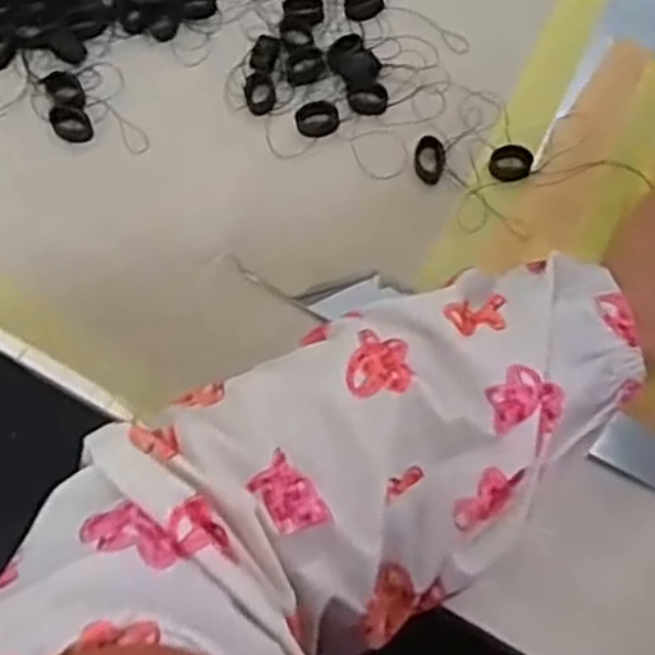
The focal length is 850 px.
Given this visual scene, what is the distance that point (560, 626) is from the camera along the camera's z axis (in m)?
0.349

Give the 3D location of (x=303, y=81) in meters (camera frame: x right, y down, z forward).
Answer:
(-0.012, -0.124, 0.416)

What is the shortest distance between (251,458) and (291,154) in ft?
0.538

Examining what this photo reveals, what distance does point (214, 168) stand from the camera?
407mm

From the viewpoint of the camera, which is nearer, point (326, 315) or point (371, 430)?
point (371, 430)

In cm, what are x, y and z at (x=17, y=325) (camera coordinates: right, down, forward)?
(-13.3, -0.4, 38.7)

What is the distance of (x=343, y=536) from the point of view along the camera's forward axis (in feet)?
0.992

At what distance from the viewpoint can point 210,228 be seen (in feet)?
1.305

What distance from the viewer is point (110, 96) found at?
1.374ft

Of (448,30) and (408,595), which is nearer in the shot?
(408,595)

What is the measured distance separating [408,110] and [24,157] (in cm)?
18.5

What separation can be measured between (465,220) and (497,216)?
0.015 metres

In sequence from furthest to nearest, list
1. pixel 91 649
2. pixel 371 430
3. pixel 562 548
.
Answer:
1. pixel 562 548
2. pixel 371 430
3. pixel 91 649

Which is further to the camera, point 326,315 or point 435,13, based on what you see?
point 435,13

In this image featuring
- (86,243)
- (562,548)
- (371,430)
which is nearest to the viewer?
(371,430)

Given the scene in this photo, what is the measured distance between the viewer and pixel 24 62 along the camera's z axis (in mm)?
423

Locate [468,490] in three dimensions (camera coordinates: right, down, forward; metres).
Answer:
(0.049, 0.054, 0.309)

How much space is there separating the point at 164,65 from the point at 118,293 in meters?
0.121

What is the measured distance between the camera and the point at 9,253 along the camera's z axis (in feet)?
1.292

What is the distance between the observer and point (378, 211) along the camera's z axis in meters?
0.394

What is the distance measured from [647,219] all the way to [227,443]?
180mm

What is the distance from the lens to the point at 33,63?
423 mm

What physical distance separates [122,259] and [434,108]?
16.4 cm
